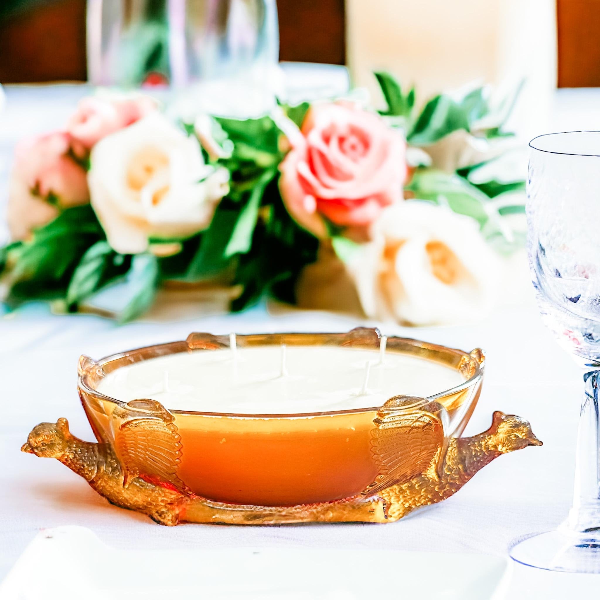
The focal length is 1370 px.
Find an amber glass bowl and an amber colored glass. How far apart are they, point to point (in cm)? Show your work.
Amber glass bowl: at (282, 439), depth: about 51.5 cm
Amber colored glass: at (281, 443), depth: about 51.6 cm
Difference across the image: about 0.2 cm
Depth difference = 51.6 - 51.5 = 0.1 cm
Distance = sqrt(difference across the image^2 + depth difference^2) = sqrt(0.2^2 + 0.1^2) = 0.2 cm
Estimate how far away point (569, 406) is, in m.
0.68
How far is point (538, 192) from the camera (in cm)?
53.2
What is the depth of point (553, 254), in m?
0.53
